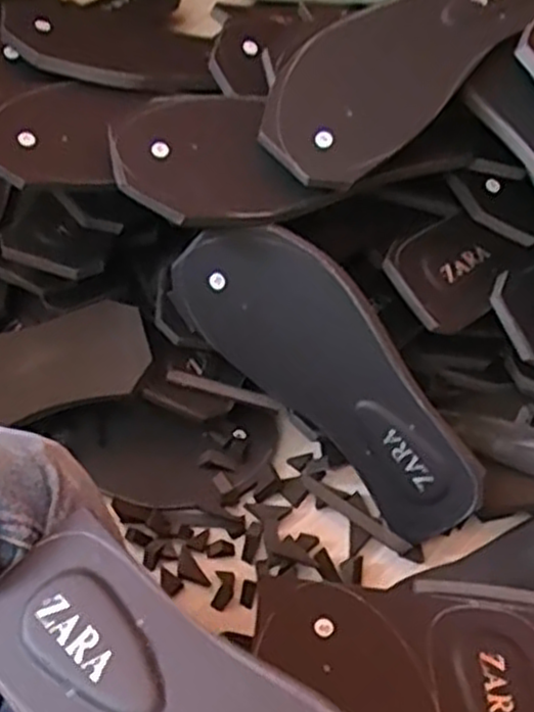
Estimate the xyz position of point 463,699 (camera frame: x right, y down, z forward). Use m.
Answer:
(0.105, 0.185, 0.414)

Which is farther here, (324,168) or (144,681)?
(324,168)

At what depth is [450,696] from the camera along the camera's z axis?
415 millimetres

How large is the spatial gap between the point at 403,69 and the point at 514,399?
0.246 meters

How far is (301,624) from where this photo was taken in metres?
0.436

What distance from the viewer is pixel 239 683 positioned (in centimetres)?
27.1

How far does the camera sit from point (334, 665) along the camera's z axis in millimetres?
420

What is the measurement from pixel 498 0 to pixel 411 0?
58mm

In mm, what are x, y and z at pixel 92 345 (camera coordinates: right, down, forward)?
(-124, -7, 542)

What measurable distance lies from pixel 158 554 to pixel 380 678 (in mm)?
189

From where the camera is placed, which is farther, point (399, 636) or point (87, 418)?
point (87, 418)

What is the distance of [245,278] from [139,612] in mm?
275

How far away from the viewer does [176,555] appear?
545mm

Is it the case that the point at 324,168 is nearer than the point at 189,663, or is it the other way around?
the point at 189,663

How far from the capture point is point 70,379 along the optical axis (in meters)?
0.540

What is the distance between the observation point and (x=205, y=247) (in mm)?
523

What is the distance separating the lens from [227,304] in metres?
0.538

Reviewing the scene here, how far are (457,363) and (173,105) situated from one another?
27.6 centimetres

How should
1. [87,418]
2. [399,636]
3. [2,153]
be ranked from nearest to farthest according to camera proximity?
[399,636], [2,153], [87,418]

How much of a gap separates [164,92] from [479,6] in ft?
0.724

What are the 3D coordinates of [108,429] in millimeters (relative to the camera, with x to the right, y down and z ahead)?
(-119, 55, 571)

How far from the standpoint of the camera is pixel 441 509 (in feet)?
1.713

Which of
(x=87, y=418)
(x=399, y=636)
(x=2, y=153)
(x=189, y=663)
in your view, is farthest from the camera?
(x=87, y=418)
